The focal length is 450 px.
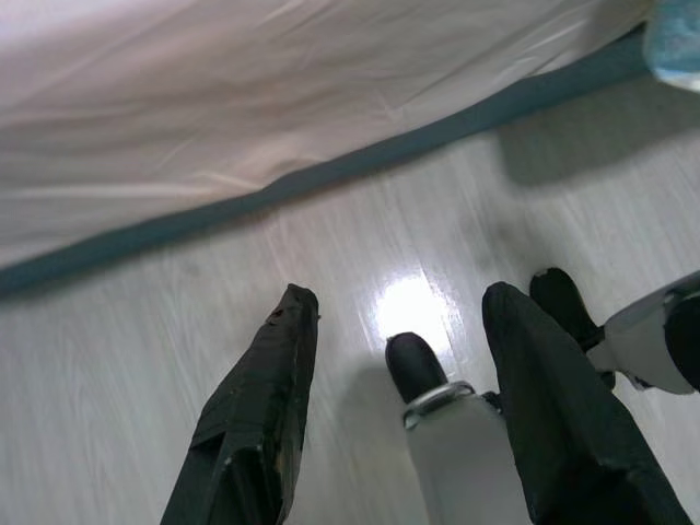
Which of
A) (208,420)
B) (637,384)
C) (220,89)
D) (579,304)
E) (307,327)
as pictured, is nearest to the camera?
(208,420)

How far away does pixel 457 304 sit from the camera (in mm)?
644

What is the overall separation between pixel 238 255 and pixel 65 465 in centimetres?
37.2

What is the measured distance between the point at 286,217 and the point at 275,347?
0.595 m

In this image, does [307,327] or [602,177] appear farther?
[602,177]

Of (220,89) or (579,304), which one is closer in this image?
(220,89)

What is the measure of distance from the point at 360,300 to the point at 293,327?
55.6 centimetres

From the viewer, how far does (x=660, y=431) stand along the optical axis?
0.600 metres

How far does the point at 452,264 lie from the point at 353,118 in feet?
0.987

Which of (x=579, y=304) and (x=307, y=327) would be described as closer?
(x=307, y=327)

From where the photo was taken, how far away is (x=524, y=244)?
651 mm

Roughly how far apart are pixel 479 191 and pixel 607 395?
2.038 feet

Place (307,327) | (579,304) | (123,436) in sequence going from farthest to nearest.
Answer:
1. (123,436)
2. (579,304)
3. (307,327)

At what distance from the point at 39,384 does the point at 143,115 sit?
500 mm

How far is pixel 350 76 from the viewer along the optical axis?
0.376m

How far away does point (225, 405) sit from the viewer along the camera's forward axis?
69 mm

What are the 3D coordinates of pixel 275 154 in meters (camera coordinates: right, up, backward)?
(-0.072, 0.100, -0.420)

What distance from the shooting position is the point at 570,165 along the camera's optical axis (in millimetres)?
664

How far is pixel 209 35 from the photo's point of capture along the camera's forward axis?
0.291m

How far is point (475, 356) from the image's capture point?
63.2 centimetres

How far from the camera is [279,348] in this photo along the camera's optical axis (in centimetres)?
7.8

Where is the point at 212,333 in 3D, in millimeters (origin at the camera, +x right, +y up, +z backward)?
(-201, -103, -647)

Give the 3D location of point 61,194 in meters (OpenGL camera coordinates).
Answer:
(-0.251, 0.058, -0.387)
